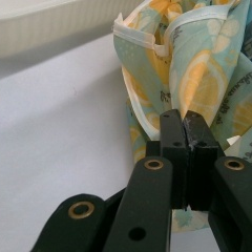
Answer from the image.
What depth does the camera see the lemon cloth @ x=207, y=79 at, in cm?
Roughly 11.1 centimeters.
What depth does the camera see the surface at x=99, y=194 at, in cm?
Roughly 14.9 centimeters.
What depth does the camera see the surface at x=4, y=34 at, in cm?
Roughly 13.8 centimeters.
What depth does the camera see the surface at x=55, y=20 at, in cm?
Roughly 15.8 centimeters.
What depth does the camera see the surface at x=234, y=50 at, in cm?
Roughly 10.6 centimeters.
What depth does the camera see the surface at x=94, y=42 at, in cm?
Roughly 19.8 centimeters.
